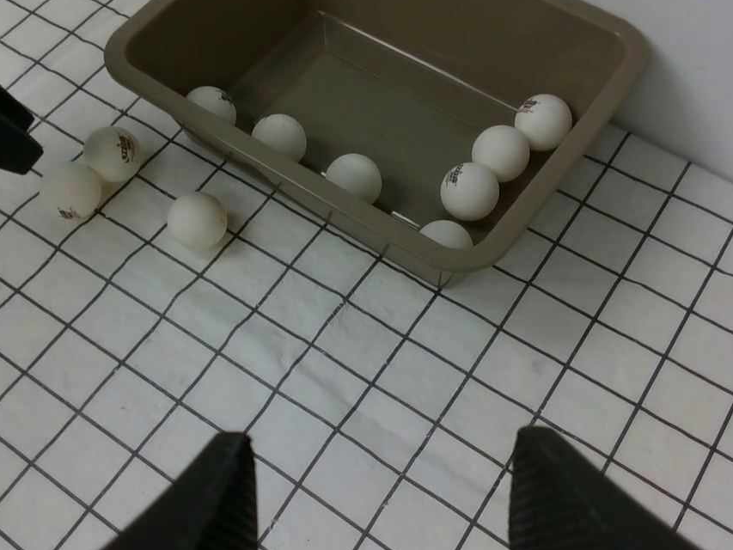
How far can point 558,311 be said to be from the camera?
1.717 ft

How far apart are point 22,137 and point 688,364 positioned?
0.44m

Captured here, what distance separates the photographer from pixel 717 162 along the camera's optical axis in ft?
1.87

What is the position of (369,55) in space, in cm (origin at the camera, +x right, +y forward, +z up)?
(0.2, 64.1, 18.0)

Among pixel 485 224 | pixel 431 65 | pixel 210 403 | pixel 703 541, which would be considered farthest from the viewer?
pixel 431 65

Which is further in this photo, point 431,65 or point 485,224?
point 431,65

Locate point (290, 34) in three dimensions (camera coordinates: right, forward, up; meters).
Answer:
(-0.063, 0.645, 0.198)

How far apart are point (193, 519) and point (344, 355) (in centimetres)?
42.2

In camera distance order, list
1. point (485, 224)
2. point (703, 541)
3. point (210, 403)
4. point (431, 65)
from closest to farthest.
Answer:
point (703, 541), point (210, 403), point (485, 224), point (431, 65)

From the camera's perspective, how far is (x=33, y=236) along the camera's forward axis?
0.56m

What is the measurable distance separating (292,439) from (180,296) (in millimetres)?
132

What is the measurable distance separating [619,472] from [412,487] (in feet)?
0.41

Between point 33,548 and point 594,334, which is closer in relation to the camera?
point 33,548

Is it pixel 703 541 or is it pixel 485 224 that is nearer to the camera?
pixel 703 541

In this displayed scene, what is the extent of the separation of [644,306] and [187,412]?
308mm

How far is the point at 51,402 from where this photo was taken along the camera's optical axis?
1.636 feet

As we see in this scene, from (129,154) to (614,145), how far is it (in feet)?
1.18

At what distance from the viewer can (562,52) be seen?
554 millimetres

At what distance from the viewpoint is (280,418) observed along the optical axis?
48.8 centimetres

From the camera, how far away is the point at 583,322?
518 millimetres

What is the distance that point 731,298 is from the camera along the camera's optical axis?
0.52m

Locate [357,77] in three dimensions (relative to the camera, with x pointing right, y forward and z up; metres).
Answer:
(-0.008, 0.630, 0.159)

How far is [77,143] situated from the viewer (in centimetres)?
61.1
